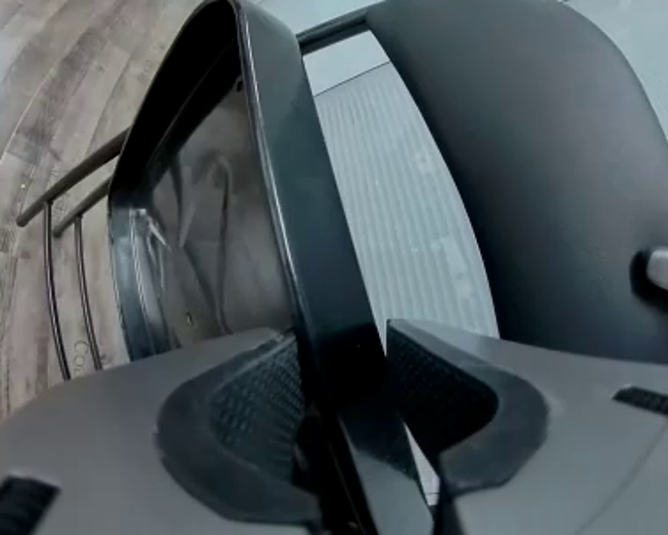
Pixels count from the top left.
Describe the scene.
Two grey gripper fingers with black textured pads close around the edge of a glossy dark object with a raised rim. A large dark, smooth curved panel is on the right, with a pale ribbed surface behind. On the left are dark metal bars and a wood-look floor.
distance from camera to the point seen at column 525, row 167?
Roughly 140 mm.
From where this photo was taken, how far away is the spot at pixel column 401, row 277?
604 mm or so.
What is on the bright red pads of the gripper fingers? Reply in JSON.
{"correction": "The pads are black, not red", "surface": "textured pattern"}
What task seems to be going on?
Gripping a dark rimmed object
